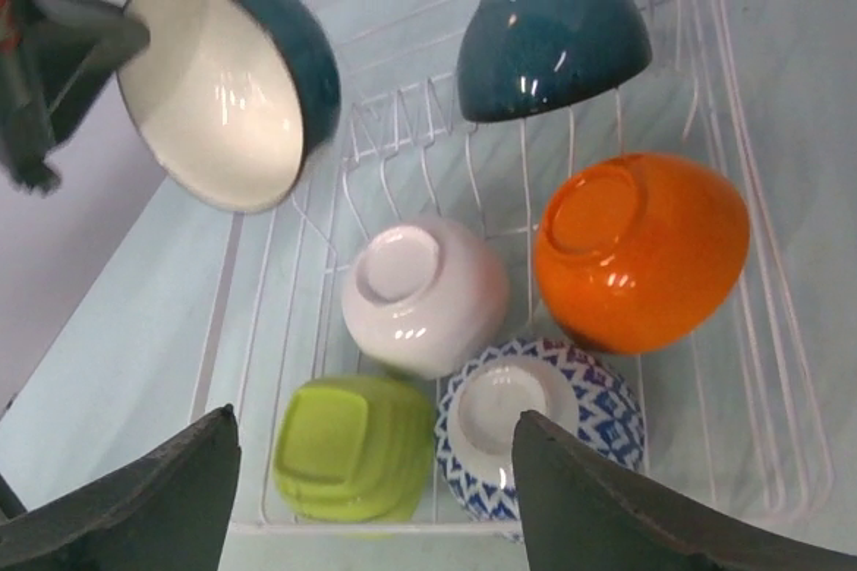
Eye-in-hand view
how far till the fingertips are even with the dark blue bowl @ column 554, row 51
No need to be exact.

28 cm

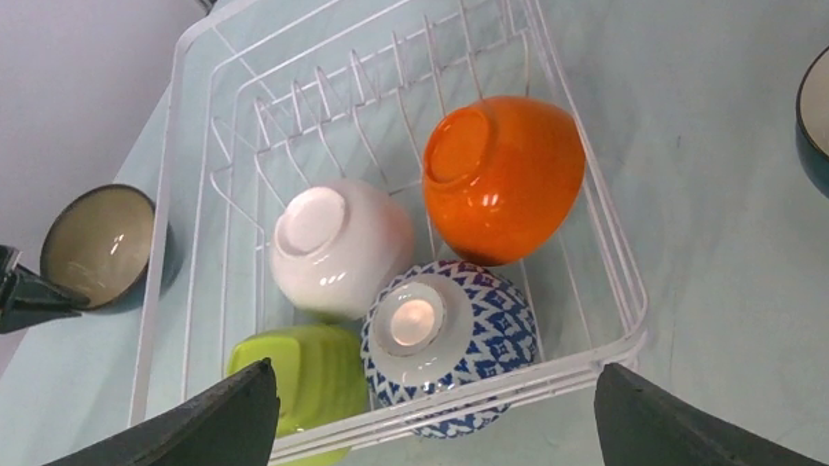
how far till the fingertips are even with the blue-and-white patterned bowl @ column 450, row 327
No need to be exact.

12 cm

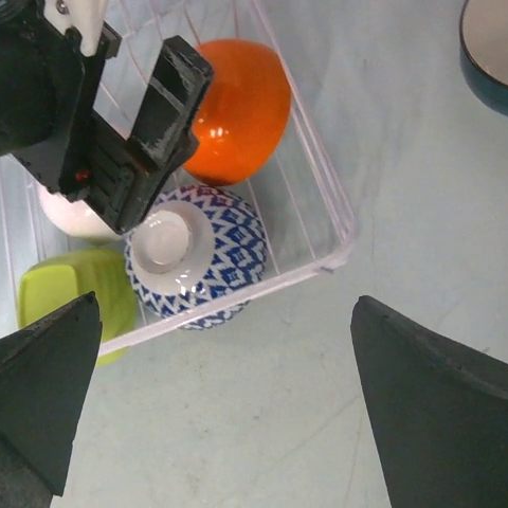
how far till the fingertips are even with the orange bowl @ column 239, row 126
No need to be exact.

19 cm

